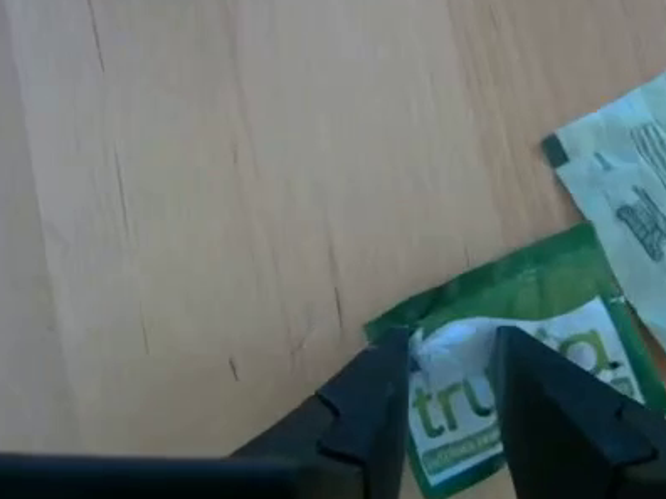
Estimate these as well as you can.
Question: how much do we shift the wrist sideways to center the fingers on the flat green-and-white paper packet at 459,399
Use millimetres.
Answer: 4 millimetres right

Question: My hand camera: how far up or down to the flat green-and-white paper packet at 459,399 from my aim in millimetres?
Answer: 7 millimetres down

